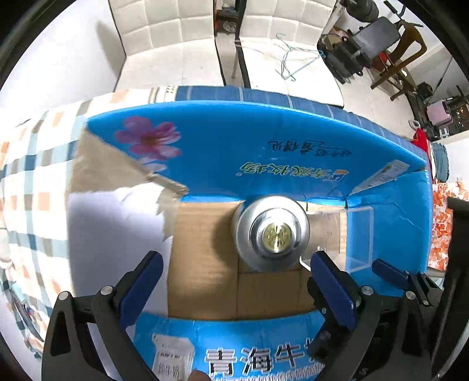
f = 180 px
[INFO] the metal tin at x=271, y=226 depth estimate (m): 0.15
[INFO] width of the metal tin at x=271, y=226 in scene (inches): 3
